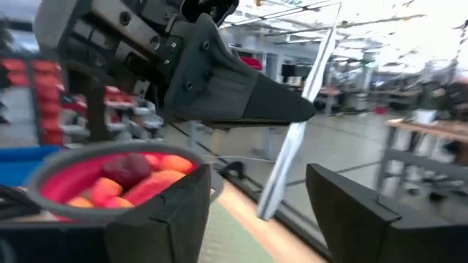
Straight-line range from the fingertips to the knife at (280, 172): 3.3cm.
